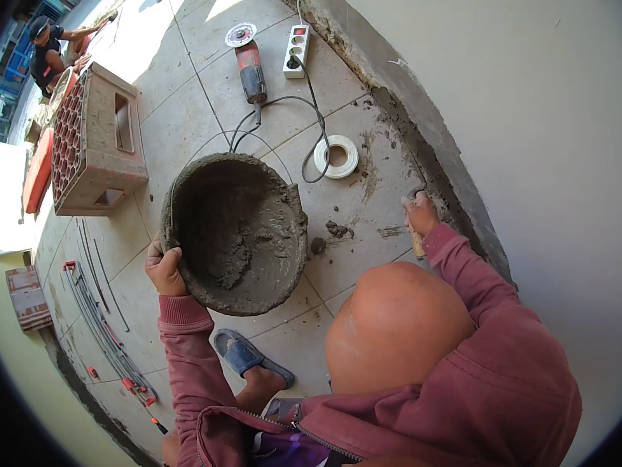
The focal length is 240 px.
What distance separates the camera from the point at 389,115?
1.757 ft

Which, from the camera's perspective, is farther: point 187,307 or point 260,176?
point 260,176

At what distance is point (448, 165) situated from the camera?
0.422 m

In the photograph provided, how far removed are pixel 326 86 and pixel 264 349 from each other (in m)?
0.757

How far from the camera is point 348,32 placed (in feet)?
1.269

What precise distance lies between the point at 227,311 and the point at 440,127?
19.32 inches

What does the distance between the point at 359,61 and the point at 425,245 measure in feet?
1.512

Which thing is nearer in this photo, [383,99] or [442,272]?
[442,272]

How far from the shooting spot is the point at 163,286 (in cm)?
29.0

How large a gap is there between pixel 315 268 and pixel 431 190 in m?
0.356

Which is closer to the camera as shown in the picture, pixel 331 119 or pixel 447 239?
pixel 447 239

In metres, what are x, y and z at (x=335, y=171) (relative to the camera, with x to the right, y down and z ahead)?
(0.056, -0.144, 0.542)

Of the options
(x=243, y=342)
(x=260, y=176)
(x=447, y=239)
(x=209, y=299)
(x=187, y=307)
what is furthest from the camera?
(x=243, y=342)

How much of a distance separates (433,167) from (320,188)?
282 millimetres

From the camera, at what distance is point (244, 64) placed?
1.649 feet

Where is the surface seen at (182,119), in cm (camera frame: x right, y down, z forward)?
(-41.0, -33.6, 60.4)

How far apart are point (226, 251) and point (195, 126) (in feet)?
1.310

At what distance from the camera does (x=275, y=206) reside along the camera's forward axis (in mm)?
492

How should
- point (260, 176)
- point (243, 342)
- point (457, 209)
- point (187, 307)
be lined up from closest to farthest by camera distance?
point (187, 307) < point (260, 176) < point (457, 209) < point (243, 342)

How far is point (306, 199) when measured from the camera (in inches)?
23.13

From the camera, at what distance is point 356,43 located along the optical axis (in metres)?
0.405

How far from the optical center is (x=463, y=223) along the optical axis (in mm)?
514

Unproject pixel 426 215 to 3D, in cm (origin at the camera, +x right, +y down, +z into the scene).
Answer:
(21.7, -2.9, 41.2)
